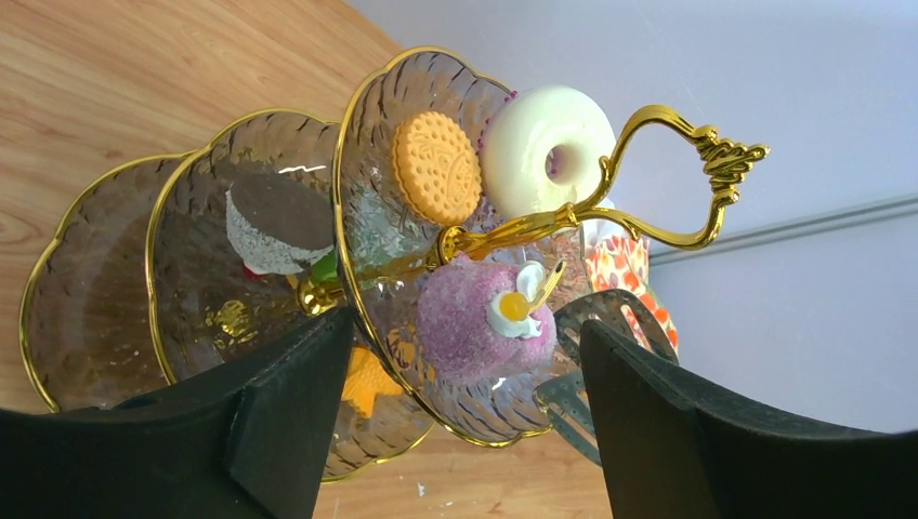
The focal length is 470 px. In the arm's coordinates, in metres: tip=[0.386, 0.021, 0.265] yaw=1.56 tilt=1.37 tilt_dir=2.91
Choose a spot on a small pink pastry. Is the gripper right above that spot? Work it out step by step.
Small pink pastry: at (486, 337)
Spot straight below the gripper: (412, 335)
Offset right in the image ~ 0.016 m
Offset up in the image ~ -0.002 m
Image right, in the arm's axes = (cos(yaw), sin(yaw)) = (cos(1.56), sin(1.56)) = (0.011, 1.000)
Image up, in the arm's axes = (-sin(yaw), cos(yaw)) = (-1.000, 0.011)
Move = offset right * image right + offset up * image up = 0.016 * (0.011, 1.000) + (-0.002) * (-1.000, 0.011) = (0.002, 0.016) m
New position = tip + move = (0.386, 0.021) + (0.002, 0.016) = (0.388, 0.037) m
Distance to move = sqrt(0.002**2 + 0.016**2) = 0.016 m
Lined up (within 0.02 m)? 0.016 < 0.02, so yes
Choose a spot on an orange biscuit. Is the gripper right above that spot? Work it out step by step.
Orange biscuit: at (434, 159)
Spot straight below the gripper: (412, 335)
Offset right in the image ~ -0.003 m
Offset up in the image ~ 0.069 m
Image right, in the arm's axes = (cos(yaw), sin(yaw)) = (cos(1.56), sin(1.56)) = (0.011, 1.000)
Image up, in the arm's axes = (-sin(yaw), cos(yaw)) = (-1.000, 0.011)
Move = offset right * image right + offset up * image up = -0.003 * (0.011, 1.000) + 0.069 * (-1.000, 0.011) = (-0.069, -0.002) m
New position = tip + move = (0.386, 0.021) + (-0.069, -0.002) = (0.317, 0.019) m
Distance to move = sqrt((-0.069)**2 + (-0.002)**2) = 0.069 m
Lined up (within 0.02 m)? 0.069 >= 0.02, so no
